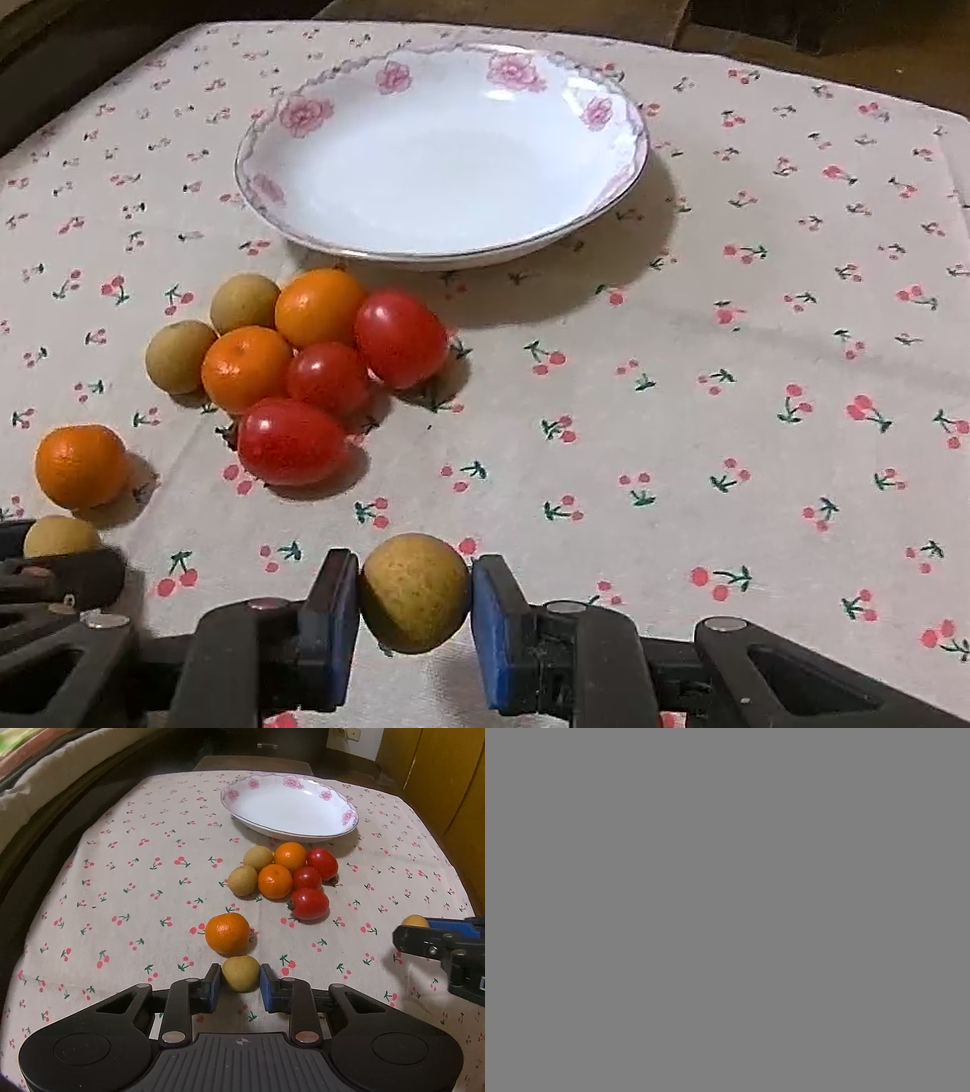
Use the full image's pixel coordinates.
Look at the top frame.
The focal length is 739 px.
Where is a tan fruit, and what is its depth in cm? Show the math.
Pixel: (415, 594)
Opposite edges: (415, 532), (415, 654)
Size in pixels = 654 - 532 = 122 px
Actual size ≈ 2.4 cm
Depth = focal length × actual size / size in pixels = 739 × 2.4 / 122 = 14.5 cm
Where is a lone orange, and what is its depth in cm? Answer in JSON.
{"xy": [80, 468], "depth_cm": 23.8}
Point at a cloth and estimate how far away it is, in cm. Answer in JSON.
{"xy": [850, 357], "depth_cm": 25.2}
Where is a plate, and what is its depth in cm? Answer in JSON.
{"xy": [307, 198], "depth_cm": 33.8}
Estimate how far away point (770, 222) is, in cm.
30.7
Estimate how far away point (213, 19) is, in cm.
58.3
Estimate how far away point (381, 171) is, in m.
0.353
